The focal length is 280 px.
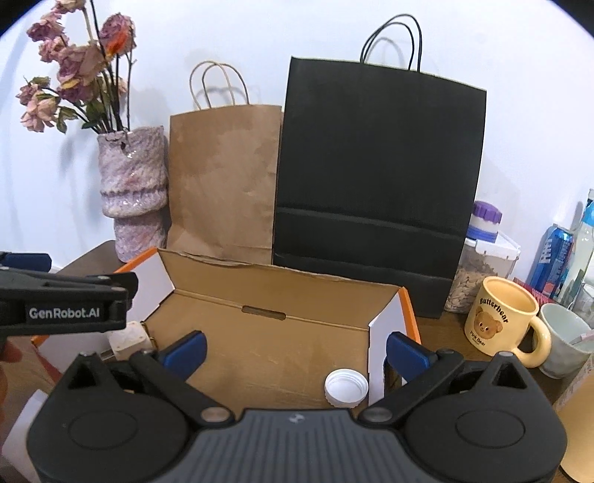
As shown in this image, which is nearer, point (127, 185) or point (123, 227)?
point (127, 185)

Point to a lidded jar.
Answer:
(483, 260)

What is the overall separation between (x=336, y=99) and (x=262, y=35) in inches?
8.78

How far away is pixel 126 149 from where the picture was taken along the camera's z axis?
0.352m

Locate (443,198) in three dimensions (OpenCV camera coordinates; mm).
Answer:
(183, -88, 306)

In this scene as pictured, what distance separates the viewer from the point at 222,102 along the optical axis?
407 millimetres

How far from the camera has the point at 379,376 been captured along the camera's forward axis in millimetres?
247

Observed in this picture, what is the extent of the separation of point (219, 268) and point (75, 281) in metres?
0.242

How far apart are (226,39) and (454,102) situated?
1.271 feet

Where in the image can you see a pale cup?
(564, 338)

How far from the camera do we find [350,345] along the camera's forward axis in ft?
1.040

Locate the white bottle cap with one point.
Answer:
[346,386]

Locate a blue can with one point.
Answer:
(553, 253)

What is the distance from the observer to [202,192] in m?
0.415

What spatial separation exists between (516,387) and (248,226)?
1.299ft

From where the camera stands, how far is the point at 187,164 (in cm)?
41.4

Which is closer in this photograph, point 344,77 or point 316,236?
point 344,77

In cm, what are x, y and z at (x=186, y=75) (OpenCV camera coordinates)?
(-20.8, -35.9, 38.9)

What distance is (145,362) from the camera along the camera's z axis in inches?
3.01

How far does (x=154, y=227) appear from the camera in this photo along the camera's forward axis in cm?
45.8

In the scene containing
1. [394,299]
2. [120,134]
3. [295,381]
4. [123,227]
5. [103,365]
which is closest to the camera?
[103,365]
